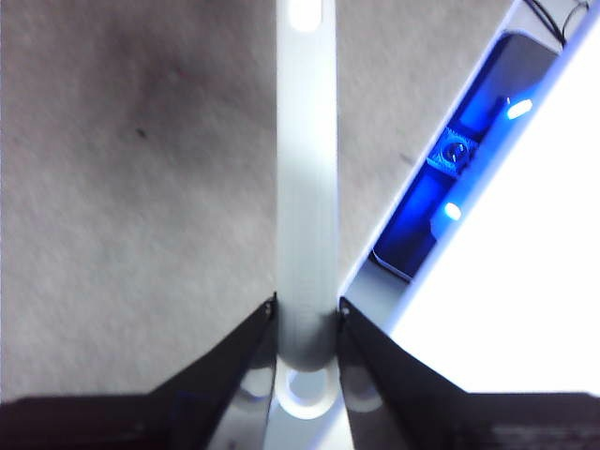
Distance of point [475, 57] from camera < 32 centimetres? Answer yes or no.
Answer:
yes
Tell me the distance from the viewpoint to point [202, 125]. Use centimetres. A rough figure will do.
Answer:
25 centimetres
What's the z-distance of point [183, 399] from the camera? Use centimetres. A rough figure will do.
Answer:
6 centimetres
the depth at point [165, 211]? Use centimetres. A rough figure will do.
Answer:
26 centimetres
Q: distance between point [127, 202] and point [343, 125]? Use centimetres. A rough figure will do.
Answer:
14 centimetres
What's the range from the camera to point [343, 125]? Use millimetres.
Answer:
248 millimetres
